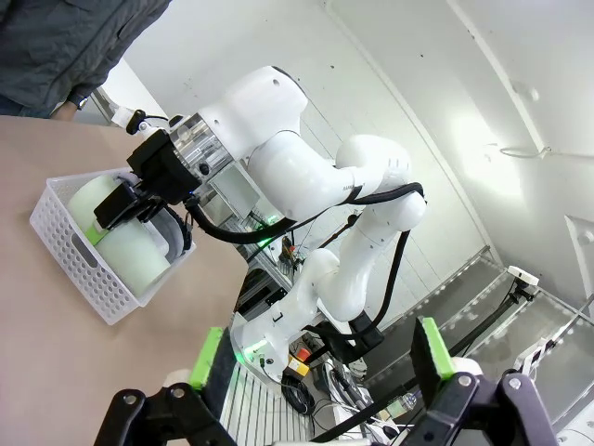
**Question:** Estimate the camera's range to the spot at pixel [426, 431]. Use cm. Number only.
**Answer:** 7

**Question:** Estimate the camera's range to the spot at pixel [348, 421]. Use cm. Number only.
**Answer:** 58

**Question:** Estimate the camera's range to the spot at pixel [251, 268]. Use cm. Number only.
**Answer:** 216

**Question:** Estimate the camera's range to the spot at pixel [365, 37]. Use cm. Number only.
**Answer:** 319

